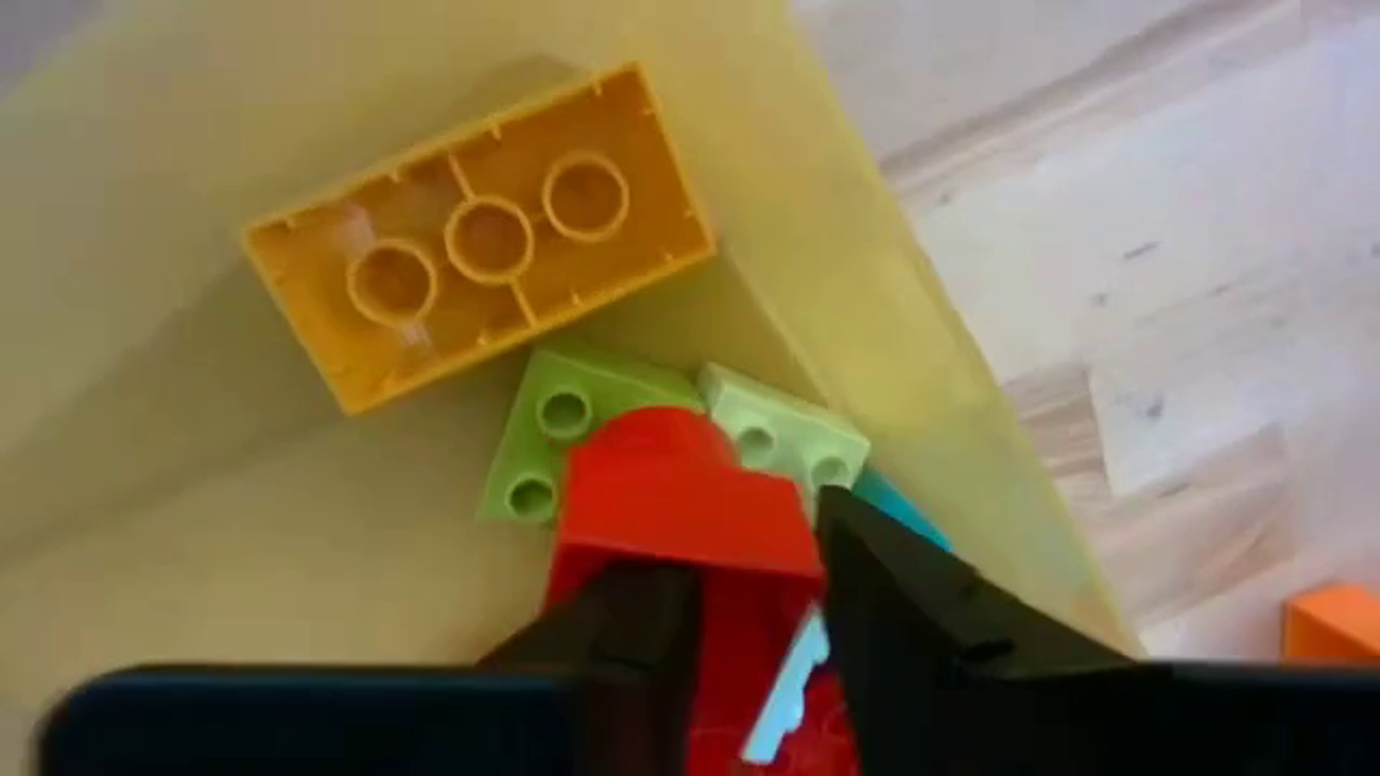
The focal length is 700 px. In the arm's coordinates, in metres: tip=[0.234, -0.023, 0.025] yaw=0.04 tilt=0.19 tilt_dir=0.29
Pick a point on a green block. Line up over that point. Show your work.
Green block: pixel (798, 442)
Where the gripper would land: (729, 462)
Error right in the picture ≈ 0.013 m
Error up in the picture ≈ 0.002 m
Picture right, in the arm's axes = (cos(yaw), sin(yaw)) = (cos(0.04), sin(0.04)) = (0.999, 0.040)
Picture up, in the arm's axes = (-sin(yaw), cos(yaw)) = (-0.040, 0.999)
Move = error right * picture right + error up * picture up = 0.013 * (0.999, 0.040) + 0.002 * (-0.040, 0.999) = (0.013, 0.003) m
New position = tip + move = (0.234, -0.023) + (0.013, 0.003) = (0.247, -0.020) m
Length of the move = sqrt(0.013^2 + 0.003^2) = 0.013 m
Lined up before the move (within 0.02 m)? 0.013 < 0.02, so yes
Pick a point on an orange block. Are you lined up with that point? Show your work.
Orange block: pixel (1333, 613)
Where the gripper would land: (729, 462)
Error right in the picture ≈ 0.171 m
Error up in the picture ≈ -0.062 m
Picture right, in the arm's axes = (cos(yaw), sin(yaw)) = (cos(0.04), sin(0.04)) = (0.999, 0.040)
Picture up, in the arm's axes = (-sin(yaw), cos(yaw)) = (-0.040, 0.999)
Move = error right * picture right + error up * picture up = 0.171 * (0.999, 0.040) + (-0.062) * (-0.040, 0.999) = (0.173, -0.055) m
New position = tip + move = (0.234, -0.023) + (0.173, -0.055) = (0.407, -0.078) m
Length of the move = sqrt(0.173^2 + (-0.055)^2) = 0.182 m
Lined up (within 0.02 m)? 0.182 >= 0.02, so no
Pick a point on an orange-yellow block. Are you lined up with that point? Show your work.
Orange-yellow block: pixel (529, 216)
Where the gripper would land: (729, 462)
Error right in the picture ≈ -0.033 m
Error up in the picture ≈ 0.045 m
Picture right, in the arm's axes = (cos(yaw), sin(yaw)) = (cos(0.04), sin(0.04)) = (0.999, 0.040)
Picture up, in the arm's axes = (-sin(yaw), cos(yaw)) = (-0.040, 0.999)
Move = error right * picture right + error up * picture up = -0.033 * (0.999, 0.040) + 0.045 * (-0.040, 0.999) = (-0.035, 0.044) m
New position = tip + move = (0.234, -0.023) + (-0.035, 0.044) = (0.199, 0.021) m
Length of the move = sqrt((-0.035)^2 + 0.044^2) = 0.056 m
Lined up (within 0.02 m)? 0.056 >= 0.02, so no
